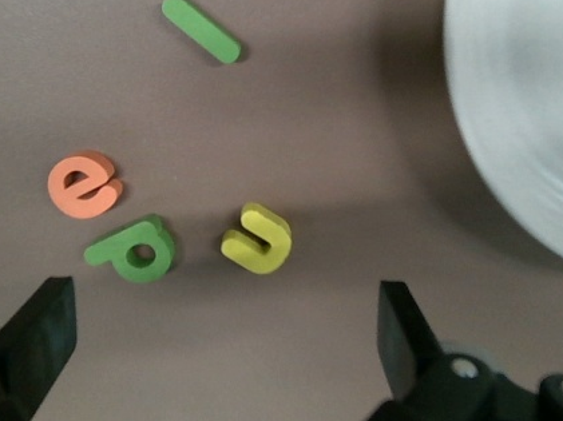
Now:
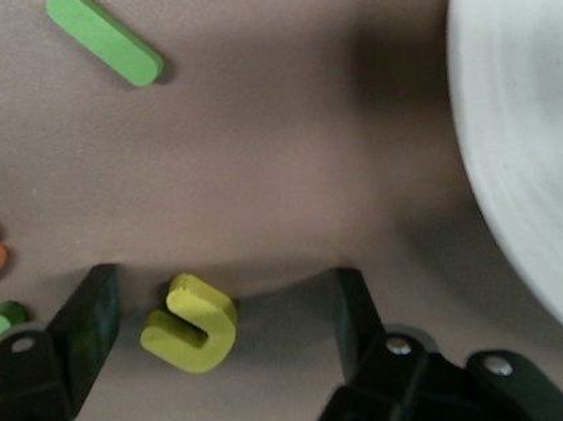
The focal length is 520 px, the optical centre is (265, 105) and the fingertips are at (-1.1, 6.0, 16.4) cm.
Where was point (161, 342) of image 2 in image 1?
[236, 251]
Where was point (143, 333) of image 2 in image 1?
[223, 244]
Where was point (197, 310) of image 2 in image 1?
[263, 227]
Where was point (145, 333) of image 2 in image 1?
[224, 244]
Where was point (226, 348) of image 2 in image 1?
[284, 255]
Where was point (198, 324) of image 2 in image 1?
[264, 237]
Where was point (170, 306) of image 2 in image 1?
[243, 224]
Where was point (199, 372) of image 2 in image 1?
[264, 273]
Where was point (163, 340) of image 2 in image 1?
[238, 249]
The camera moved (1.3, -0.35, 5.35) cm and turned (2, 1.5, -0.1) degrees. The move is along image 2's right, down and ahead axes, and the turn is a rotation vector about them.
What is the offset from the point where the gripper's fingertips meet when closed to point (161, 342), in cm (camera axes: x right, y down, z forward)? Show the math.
Same point in image 1: (236, 251)
Lens distortion: small
Corrected for the turn = (236, 251) rotated by (-2, -1.5, 0.1) degrees = (222, 271)
Shift in y = 271 - 342 = -71 px
Pixels from centre = 271 - 105 = 166 px
Depth = (focal length * move down - pixels from centre * move ahead) / shift = (520 * (-0.35) - 166 * 5.35) / (-71) = (-182 - 888.1) / (-71) = -1070.1 / (-71) = 15.1 cm
Right of the camera = (x - centre x) * depth / focal length = (161 - 265) * 15.1 / 520 = -3.0 cm
Down from the camera = (y - centre y) * depth / focal length = (342 - 105) * 15.1 / 520 = 6.9 cm
Offset = (right, down, depth) - fingertips = (-3.0, 6.9, 15.1) - (-1.1, 6.0, 16.4) = (-1.9, 0.9, -1.3) cm
Would closing now pinch that exact spot? maybe
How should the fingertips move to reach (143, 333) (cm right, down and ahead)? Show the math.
Same point in image 1: (223, 244)
Lens distortion: small
Corrected for the turn = (223, 244) rotated by (-2, -1.5, 0.1) degrees = (209, 264)
Shift in y = 264 - 333 = -69 px
Pixels from centre = 264 - 105 = 159 px
Depth = (focal length * move down - pixels from centre * move ahead) / shift = (520 * (-0.35) - 159 * 5.35) / (-69) = (-182 - 850.65) / (-69) = -1032.65 / (-69) = 15.0 cm
Right of the camera = (x - centre x) * depth / focal length = (143 - 265) * 15.0 / 520 = -3.5 cm
Down from the camera = (y - centre y) * depth / focal length = (333 - 105) * 15.0 / 520 = 6.6 cm
Offset = (right, down, depth) - fingertips = (-3.5, 6.6, 15.0) - (-1.1, 6.0, 16.4) = (-2.4, 0.6, -1.4) cm
Would closing now pinch that exact spot? maybe
